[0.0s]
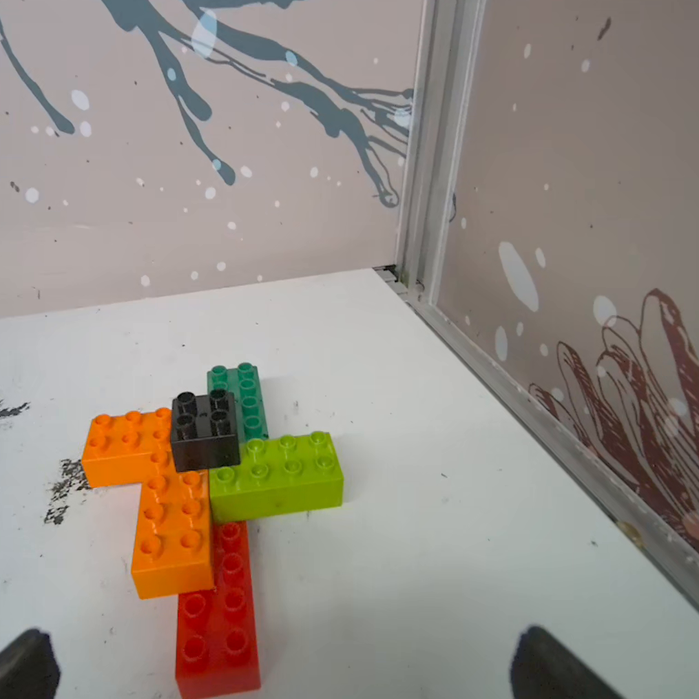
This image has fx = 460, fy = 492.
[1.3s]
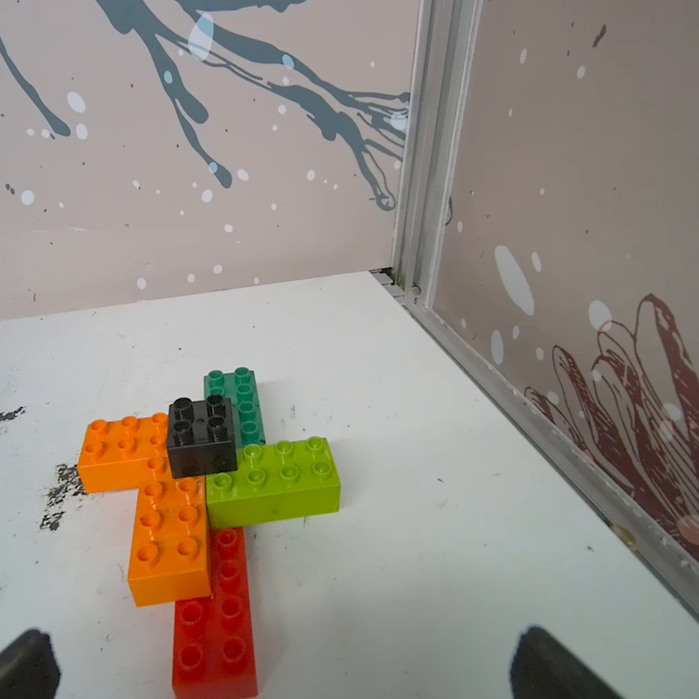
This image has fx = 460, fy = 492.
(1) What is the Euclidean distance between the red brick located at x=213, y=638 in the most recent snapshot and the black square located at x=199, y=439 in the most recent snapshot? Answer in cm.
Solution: 8.1 centimeters
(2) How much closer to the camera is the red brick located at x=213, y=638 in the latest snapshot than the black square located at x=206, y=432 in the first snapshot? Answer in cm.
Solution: 3.7 centimeters
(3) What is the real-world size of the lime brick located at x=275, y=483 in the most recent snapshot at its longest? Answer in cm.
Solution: 6.2 centimeters
